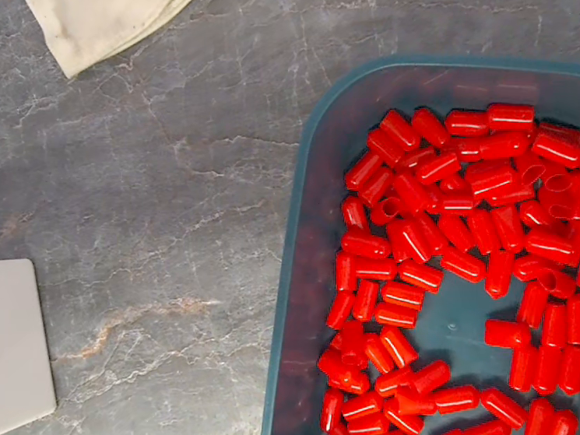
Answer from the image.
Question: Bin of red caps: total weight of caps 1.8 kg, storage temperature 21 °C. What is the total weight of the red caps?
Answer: The red caps weigh 1.8 kg in total.

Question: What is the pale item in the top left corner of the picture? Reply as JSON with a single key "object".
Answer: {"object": "cloth"}

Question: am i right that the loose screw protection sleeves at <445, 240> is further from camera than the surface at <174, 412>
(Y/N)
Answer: N

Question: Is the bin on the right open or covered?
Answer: The bin is open, with no lid over it.

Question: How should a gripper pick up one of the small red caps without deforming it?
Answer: Gently, with a light pinch

